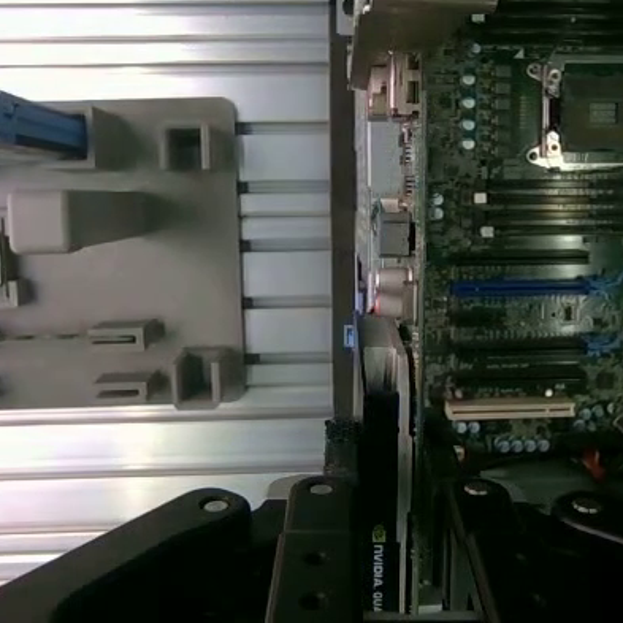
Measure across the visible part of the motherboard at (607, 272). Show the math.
Real size: about 25.5 cm
Edges: (607, 54), (607, 431)
Apparent size = 431 - 54 = 377 px
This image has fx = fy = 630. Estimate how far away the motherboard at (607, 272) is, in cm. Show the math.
Depth = focal length * real size / apparent size = 630 * 25.5 / 377 = 42.6 cm
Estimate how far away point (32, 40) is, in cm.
41.3
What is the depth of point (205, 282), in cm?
42.6
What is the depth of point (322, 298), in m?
0.436
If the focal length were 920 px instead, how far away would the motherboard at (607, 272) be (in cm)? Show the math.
Depth = focal length * real size / apparent size = 920 * 25.5 / 377 = 62.2 cm
